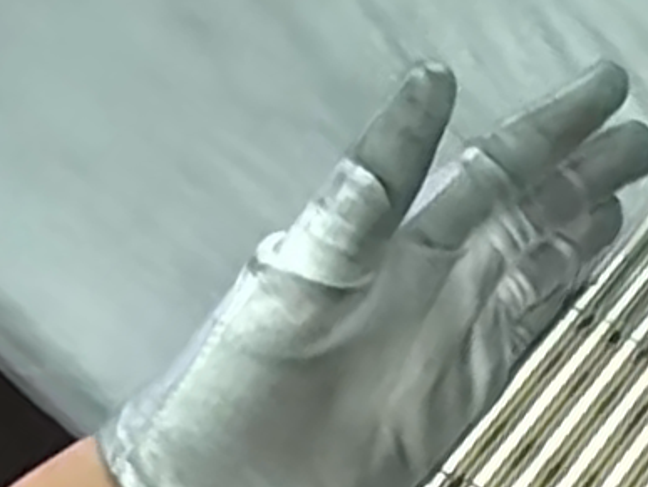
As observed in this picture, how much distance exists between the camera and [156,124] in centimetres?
40.0

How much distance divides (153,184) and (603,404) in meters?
0.162

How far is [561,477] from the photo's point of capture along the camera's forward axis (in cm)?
31.5

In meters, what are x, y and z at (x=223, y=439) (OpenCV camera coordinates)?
(-0.023, 0.045, 0.269)

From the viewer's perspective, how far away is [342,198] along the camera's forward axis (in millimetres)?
259

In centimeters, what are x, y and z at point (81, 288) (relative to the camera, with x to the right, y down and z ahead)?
(-7.4, 1.4, 36.9)

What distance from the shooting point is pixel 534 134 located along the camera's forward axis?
29.3 cm

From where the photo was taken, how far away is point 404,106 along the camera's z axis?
0.256 meters

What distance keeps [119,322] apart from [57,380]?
0.083 feet

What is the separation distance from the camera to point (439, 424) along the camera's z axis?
0.309m

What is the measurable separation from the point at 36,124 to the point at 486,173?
173mm

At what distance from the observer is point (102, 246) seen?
0.375m

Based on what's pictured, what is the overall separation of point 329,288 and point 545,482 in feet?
0.322

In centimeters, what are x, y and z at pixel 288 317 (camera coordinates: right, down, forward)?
(-0.8, 1.7, 26.1)

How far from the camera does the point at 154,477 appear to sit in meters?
0.270

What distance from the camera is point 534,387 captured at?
0.329 m
